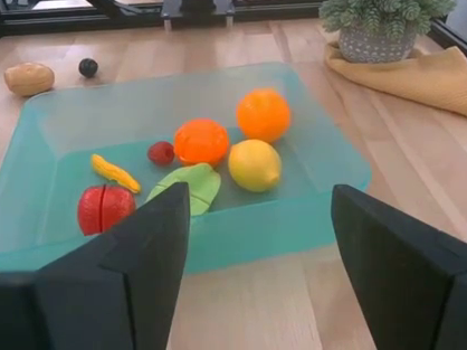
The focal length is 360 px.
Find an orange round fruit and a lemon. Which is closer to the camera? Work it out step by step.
Orange round fruit: at (263, 107), depth ≈ 34.2 cm
Lemon: at (255, 160), depth ≈ 29.8 cm
Depths: 29.8 < 34.2
Closer: lemon
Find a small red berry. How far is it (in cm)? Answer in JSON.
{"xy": [161, 153], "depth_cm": 34.3}
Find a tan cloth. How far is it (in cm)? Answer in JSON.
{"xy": [436, 79], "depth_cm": 41.5}
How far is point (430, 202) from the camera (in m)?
0.307
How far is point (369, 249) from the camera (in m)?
0.083
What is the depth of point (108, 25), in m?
0.631
